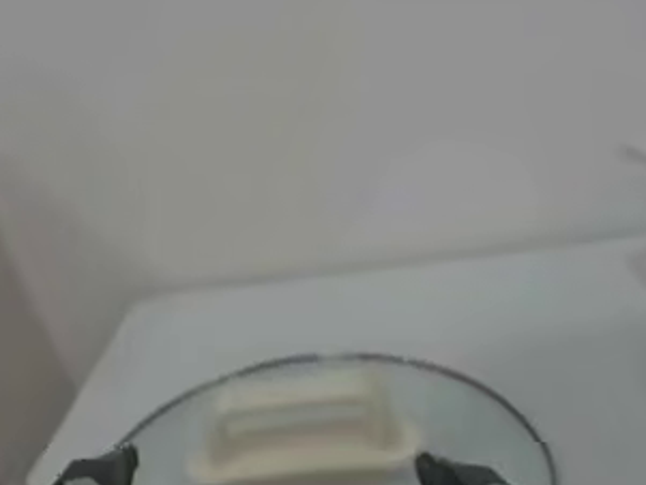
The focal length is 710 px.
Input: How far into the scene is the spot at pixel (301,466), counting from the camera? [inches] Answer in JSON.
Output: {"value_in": 14.9}
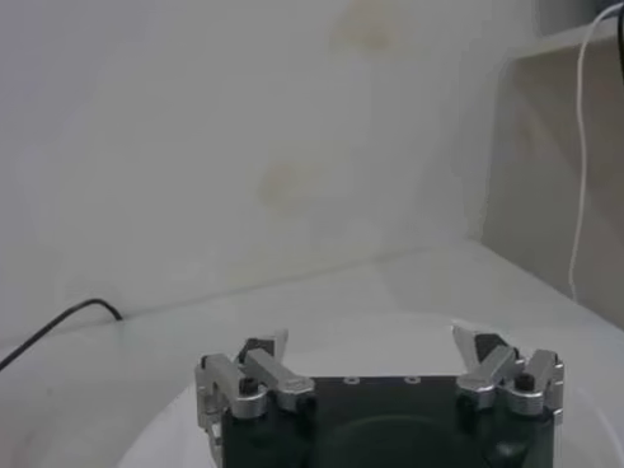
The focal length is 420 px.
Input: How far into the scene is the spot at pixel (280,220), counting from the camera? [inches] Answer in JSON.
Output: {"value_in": 22.5}
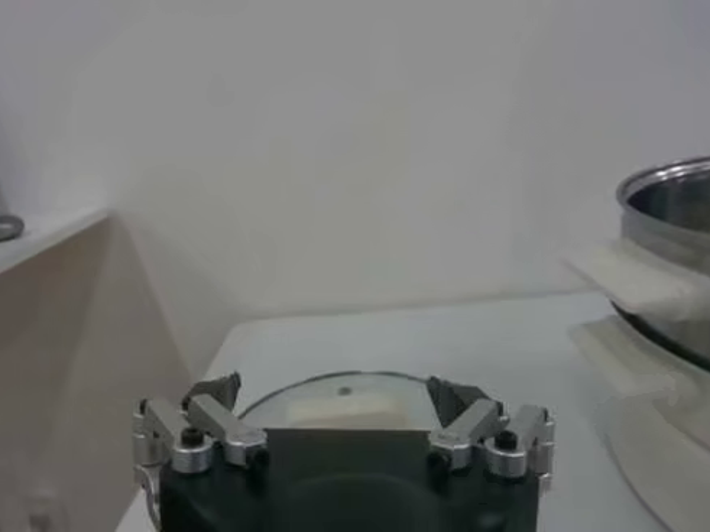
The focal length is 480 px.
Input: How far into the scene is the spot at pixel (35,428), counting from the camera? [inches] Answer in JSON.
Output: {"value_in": 31.7}
